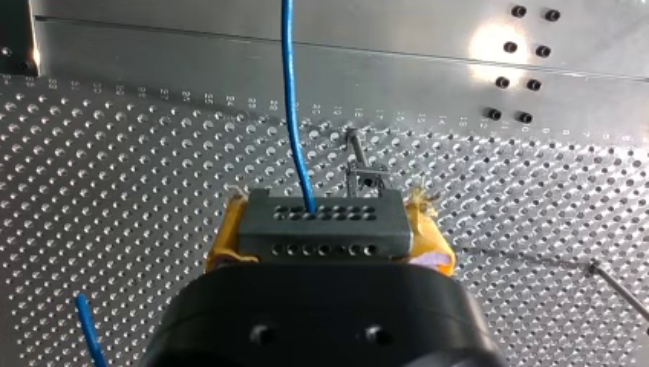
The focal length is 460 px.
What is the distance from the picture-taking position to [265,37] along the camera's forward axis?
0.403m

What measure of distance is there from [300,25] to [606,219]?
36.5 cm

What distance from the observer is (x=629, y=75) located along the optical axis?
1.376 feet

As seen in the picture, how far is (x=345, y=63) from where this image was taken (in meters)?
0.412

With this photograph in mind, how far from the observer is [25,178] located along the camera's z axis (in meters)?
0.448

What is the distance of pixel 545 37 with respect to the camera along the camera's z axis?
1.334ft

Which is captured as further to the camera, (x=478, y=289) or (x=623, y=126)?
(x=478, y=289)

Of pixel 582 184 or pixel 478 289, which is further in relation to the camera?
pixel 478 289

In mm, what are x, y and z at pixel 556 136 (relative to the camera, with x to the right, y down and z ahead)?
(223, -49, 440)

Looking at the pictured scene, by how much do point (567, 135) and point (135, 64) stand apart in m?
0.406

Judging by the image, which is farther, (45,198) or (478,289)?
(478,289)

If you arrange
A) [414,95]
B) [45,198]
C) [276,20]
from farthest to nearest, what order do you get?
[45,198] > [414,95] > [276,20]

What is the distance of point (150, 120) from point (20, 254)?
21.0 centimetres

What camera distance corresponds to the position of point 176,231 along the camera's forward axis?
47.2 centimetres

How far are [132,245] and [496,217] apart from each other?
377 millimetres

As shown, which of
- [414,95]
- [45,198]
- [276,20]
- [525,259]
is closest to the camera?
[276,20]

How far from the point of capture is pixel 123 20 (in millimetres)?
396

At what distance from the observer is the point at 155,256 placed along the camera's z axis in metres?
0.482

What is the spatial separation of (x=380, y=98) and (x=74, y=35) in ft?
0.901

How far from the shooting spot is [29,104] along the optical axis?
42.1cm

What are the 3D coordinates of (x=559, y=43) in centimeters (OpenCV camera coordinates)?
(21.0, -12.9, 40.8)

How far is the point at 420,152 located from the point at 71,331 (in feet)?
1.417

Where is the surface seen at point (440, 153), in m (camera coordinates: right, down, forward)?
(0.113, -0.034, 0.444)
